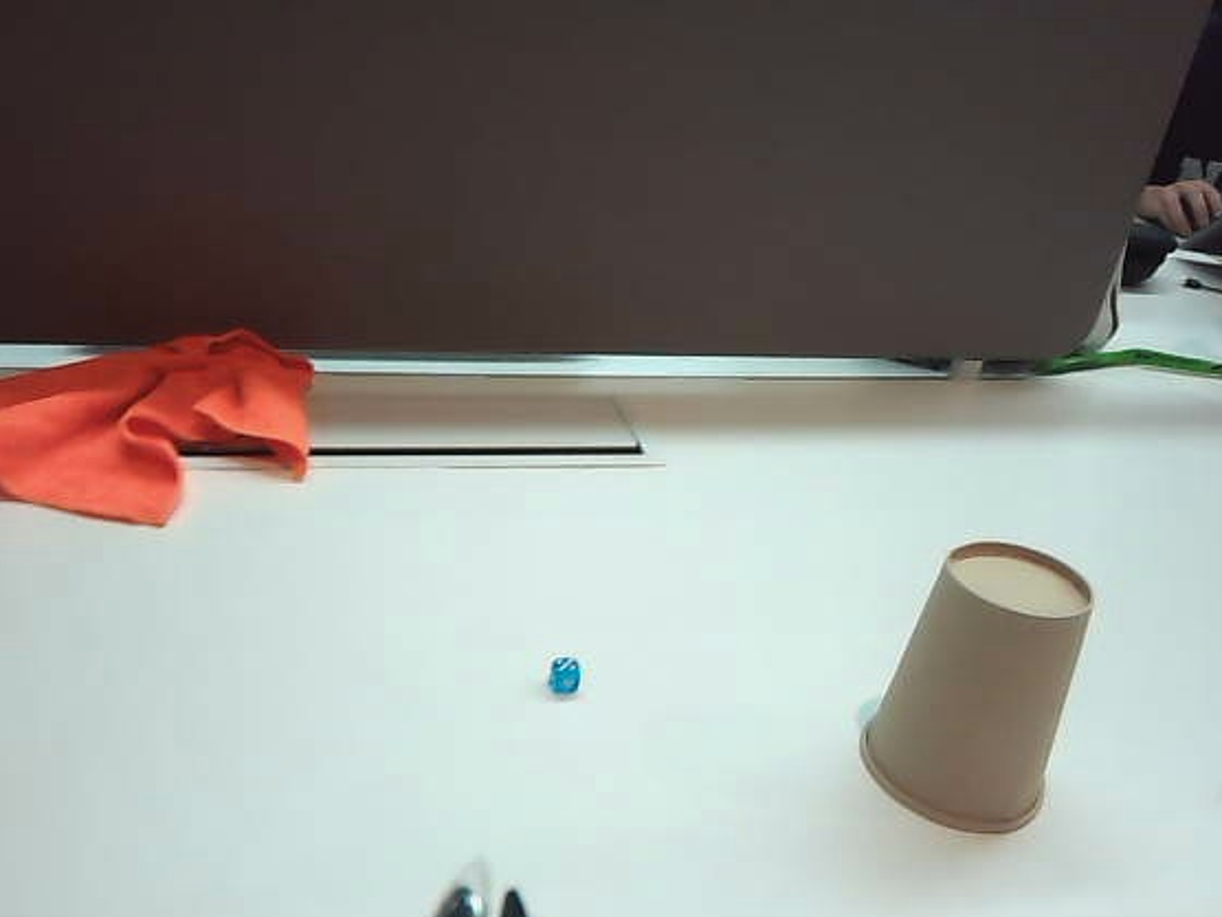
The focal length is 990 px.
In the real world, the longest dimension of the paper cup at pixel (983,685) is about 11 centimeters.
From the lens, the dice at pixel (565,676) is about 43 centimeters away.
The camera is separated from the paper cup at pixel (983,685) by 37 centimeters.
